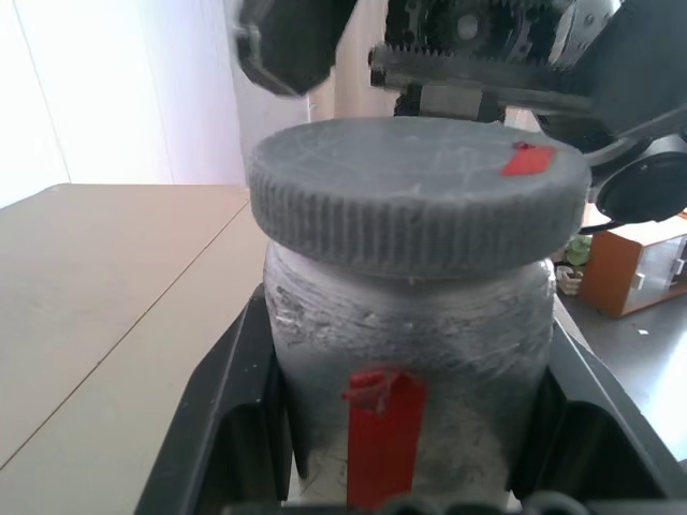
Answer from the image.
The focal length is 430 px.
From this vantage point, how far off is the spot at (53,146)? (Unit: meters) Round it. Depth: 0.79 meters.
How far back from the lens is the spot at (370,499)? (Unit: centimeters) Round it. Roughly 7 centimeters.
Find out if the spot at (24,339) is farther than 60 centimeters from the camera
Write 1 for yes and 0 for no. 0
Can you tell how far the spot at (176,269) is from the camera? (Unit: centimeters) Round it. Depth: 46 centimeters.
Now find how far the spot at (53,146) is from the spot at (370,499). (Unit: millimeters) Roughly 945 millimeters in a straight line.
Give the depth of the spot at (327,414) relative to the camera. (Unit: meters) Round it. Around 0.06 meters.
